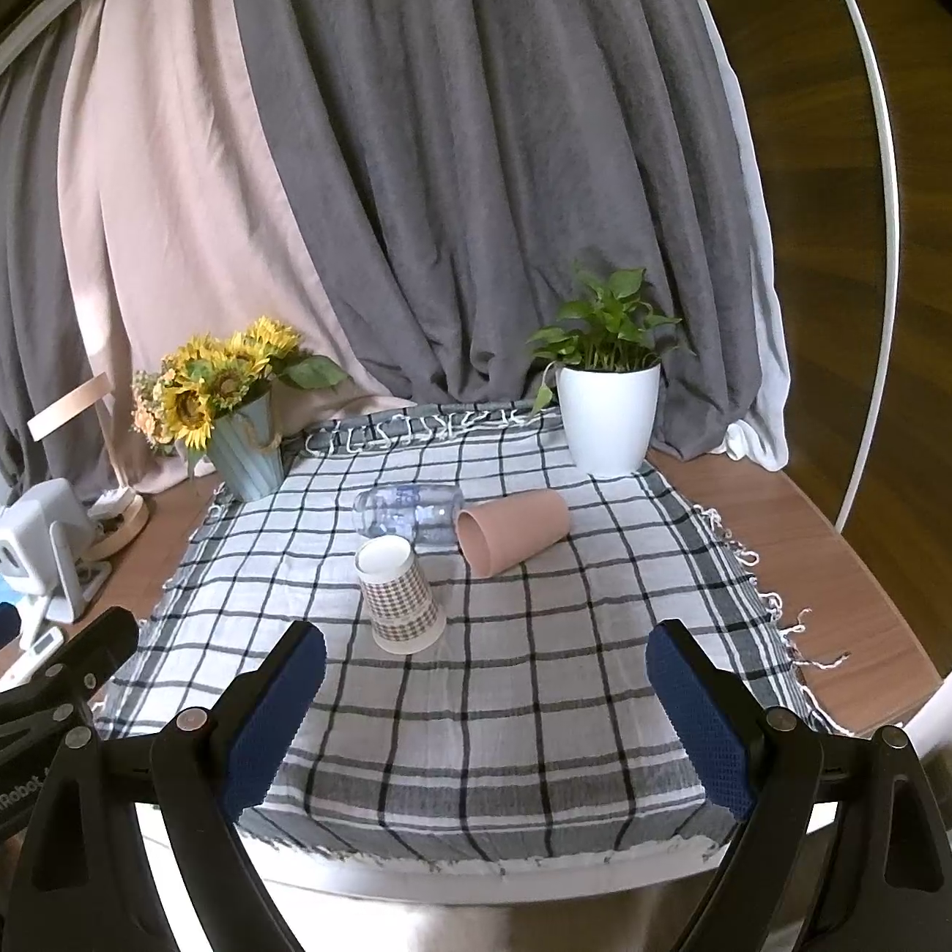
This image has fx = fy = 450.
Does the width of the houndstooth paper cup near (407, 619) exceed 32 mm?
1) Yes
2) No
1)

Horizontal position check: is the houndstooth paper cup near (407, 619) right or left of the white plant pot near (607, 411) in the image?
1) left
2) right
1)

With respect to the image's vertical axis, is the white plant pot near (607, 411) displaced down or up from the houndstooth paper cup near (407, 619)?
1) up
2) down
1)

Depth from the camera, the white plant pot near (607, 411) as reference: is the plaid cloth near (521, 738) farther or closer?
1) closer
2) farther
1)

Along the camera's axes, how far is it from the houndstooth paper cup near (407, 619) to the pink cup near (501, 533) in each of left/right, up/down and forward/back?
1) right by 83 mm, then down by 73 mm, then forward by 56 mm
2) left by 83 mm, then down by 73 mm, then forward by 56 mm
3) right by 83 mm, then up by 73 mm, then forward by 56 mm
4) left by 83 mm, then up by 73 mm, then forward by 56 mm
3)

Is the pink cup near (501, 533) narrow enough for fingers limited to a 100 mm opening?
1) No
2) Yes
2)

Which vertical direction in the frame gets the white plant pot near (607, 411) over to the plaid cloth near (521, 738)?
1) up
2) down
2)

